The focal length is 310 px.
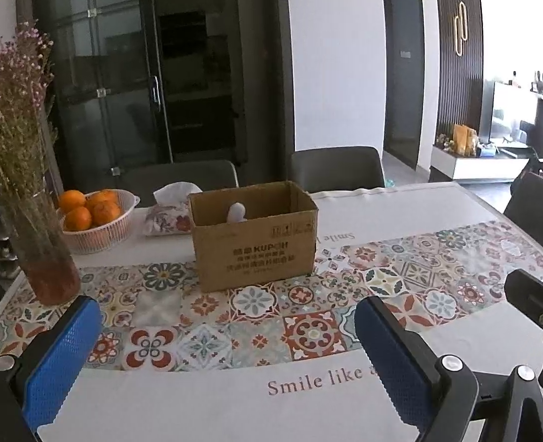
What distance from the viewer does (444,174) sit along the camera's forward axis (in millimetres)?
2674

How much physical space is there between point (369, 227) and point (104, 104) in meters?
1.605

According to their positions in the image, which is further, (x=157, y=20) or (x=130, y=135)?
(x=130, y=135)

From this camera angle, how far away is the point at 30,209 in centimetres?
43.4

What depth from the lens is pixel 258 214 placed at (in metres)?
0.700

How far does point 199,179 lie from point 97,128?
1143 millimetres

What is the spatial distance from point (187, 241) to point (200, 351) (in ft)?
1.125

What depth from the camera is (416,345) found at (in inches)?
3.29

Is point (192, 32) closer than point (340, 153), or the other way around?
point (340, 153)

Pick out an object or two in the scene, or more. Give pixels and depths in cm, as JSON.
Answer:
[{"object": "open brown cardboard box", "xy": [256, 256], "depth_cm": 57.8}]

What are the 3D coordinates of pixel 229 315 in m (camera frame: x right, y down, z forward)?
(-0.074, 0.173, 0.542)

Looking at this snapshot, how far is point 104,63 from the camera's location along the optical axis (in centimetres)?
141.6

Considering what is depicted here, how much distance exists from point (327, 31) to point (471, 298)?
1.513 metres

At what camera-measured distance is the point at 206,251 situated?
541mm

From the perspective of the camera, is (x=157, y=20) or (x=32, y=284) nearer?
(x=32, y=284)

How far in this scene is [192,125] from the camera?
75.97 inches

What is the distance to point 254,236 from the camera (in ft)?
1.818

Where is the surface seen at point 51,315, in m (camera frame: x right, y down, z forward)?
(-0.446, 0.204, 0.497)
